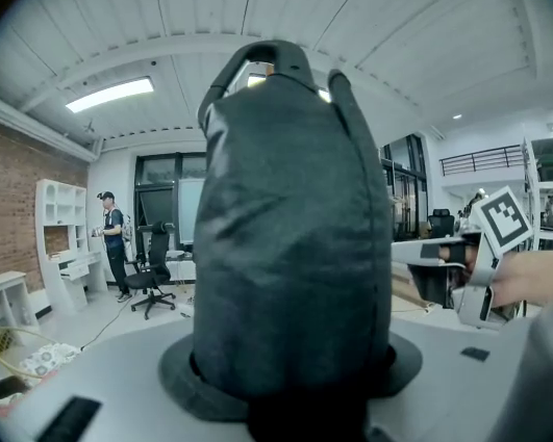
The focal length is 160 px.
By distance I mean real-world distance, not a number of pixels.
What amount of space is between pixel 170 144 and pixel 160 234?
1.48 m

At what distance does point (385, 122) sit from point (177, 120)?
305.7 centimetres

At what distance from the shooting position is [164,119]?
5.983 feet

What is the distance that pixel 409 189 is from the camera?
13.107ft

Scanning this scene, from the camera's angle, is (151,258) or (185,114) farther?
(185,114)

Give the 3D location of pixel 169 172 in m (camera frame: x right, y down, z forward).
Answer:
(-1.908, -0.889, 2.487)

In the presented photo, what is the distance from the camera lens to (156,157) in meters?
2.38

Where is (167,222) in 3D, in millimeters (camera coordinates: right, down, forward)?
(-1901, -6, 2460)

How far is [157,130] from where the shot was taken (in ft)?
6.71

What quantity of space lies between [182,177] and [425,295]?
10.510 feet

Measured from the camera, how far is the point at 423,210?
4232 millimetres

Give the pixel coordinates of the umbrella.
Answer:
(291, 248)

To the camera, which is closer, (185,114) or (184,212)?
(185,114)

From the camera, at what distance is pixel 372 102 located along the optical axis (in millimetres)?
1527

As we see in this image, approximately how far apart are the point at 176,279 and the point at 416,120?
14.243 ft

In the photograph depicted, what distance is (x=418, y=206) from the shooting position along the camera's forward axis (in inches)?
162.39

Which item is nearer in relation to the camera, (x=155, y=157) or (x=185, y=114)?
(x=185, y=114)

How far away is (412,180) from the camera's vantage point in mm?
4050
